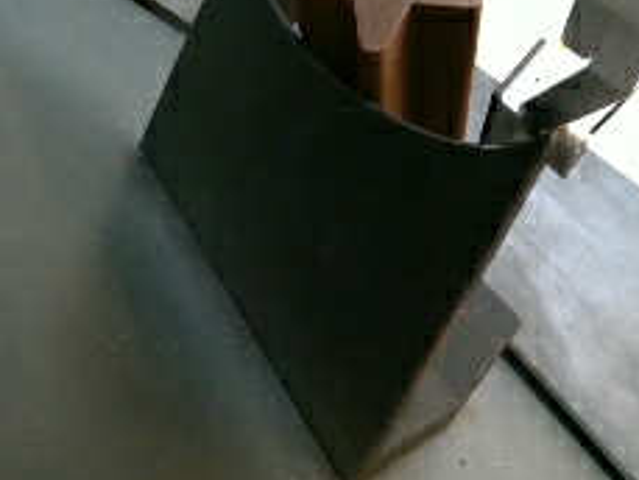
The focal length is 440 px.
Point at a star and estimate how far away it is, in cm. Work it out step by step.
Location: (392, 20)
Edge pixels: (299, 10), (477, 32)
Size in the image = √((477 - 299)² + (32 - 10)²) = 179 px
Actual size ≈ 5.1 cm
Distance from the camera = focal length × actual size / size in the image = 440 × 5.1 / 179 = 12.5 cm
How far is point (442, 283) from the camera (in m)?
0.098
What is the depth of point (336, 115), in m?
0.118
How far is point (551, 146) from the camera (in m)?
0.093
